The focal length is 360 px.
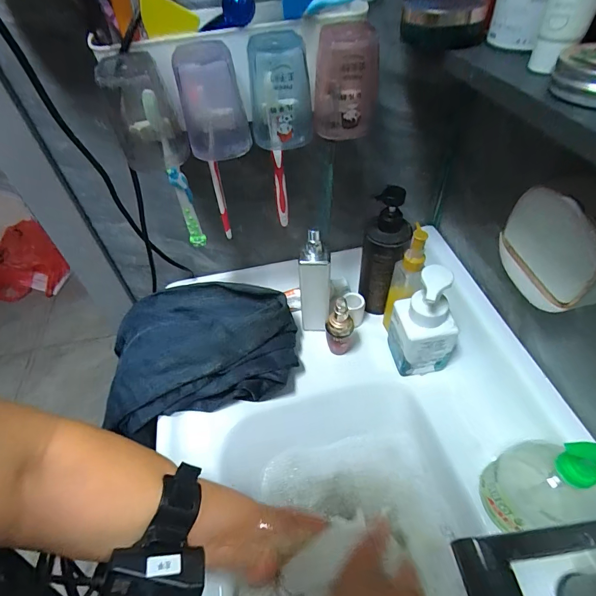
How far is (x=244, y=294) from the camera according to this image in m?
0.543

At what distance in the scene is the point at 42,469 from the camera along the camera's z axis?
26.1 centimetres

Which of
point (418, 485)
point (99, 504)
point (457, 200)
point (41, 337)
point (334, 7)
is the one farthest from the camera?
point (41, 337)

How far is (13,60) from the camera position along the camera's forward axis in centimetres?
36.9

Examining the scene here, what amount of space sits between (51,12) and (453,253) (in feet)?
1.968

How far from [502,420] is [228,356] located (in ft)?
1.190

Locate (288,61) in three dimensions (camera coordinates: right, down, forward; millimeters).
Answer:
(-8, -195, 297)

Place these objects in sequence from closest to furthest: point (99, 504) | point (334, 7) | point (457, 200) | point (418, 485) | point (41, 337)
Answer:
point (99, 504)
point (334, 7)
point (418, 485)
point (457, 200)
point (41, 337)

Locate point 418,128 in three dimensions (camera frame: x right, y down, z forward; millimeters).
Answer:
(160, -225, 479)

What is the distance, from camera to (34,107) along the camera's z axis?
0.408 metres

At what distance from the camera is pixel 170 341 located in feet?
1.588

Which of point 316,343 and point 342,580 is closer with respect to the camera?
point 342,580

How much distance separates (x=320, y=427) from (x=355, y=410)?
5.7cm

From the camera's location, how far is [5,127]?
442mm

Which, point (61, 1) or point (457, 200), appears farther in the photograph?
point (457, 200)

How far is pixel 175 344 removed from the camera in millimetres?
478

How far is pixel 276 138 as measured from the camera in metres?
0.350

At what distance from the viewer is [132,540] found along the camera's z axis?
0.926 feet

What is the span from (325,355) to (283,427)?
0.122 m

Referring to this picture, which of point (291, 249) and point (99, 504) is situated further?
point (291, 249)

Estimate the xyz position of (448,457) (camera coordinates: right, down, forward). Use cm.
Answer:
(20.2, 21.4, 48.3)

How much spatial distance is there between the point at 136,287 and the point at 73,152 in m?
0.237

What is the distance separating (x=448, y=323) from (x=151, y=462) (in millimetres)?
361
